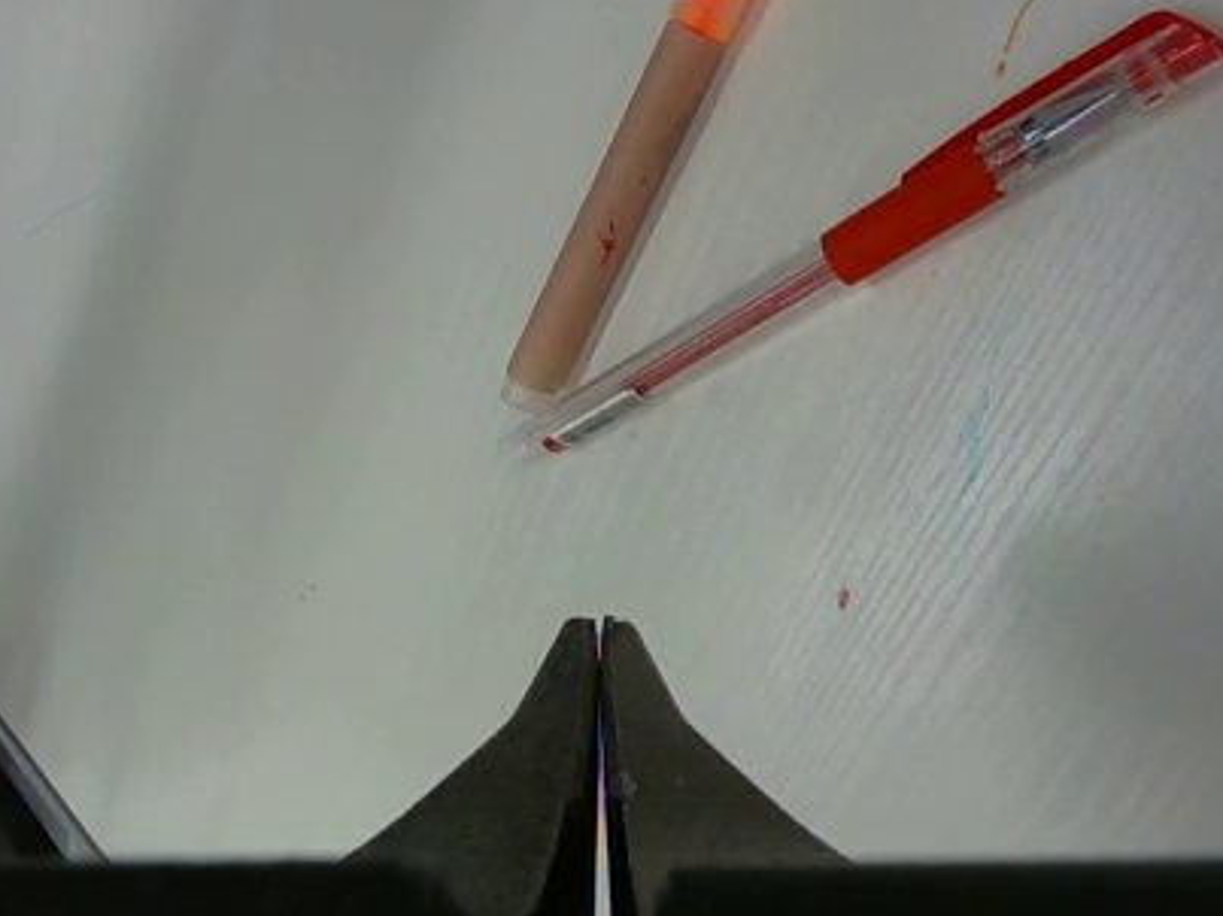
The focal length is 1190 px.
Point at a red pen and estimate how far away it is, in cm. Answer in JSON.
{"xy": [1136, 71], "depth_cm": 17.3}
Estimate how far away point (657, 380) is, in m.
0.231
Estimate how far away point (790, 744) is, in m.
0.219
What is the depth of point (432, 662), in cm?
27.2
